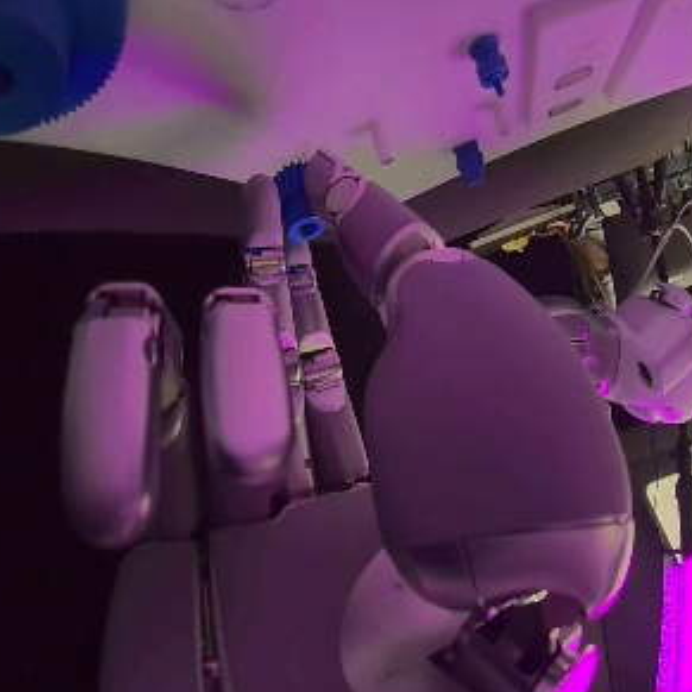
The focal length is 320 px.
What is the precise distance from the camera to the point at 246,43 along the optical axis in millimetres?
82

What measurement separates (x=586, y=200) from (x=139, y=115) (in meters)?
1.45

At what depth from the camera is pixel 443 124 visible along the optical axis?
6.69 inches

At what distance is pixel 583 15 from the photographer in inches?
3.03

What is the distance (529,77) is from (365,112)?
0.296 ft

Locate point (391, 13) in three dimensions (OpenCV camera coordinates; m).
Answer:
(0.014, -0.091, 0.084)

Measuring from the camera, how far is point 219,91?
98 millimetres

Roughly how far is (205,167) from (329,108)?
6.7 centimetres

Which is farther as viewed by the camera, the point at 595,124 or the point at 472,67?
the point at 595,124

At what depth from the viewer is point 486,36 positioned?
0.10m

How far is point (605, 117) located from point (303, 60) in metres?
0.28

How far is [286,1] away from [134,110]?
0.209 feet

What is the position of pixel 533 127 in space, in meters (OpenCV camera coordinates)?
(0.134, -0.124, 0.181)

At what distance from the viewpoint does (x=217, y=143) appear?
0.13 metres

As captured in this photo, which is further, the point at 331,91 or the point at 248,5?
the point at 331,91

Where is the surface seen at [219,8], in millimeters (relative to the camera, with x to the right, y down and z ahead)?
(-38, -74, 66)

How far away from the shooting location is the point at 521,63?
11.9cm

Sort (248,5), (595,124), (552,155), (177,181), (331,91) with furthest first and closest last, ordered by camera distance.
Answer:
(552,155)
(595,124)
(177,181)
(331,91)
(248,5)

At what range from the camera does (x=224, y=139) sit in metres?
0.13

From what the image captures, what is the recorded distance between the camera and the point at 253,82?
3.92 inches

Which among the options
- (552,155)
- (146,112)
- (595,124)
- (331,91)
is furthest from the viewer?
(552,155)

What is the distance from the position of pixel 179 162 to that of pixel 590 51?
0.684 feet

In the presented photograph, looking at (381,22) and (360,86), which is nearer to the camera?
(381,22)
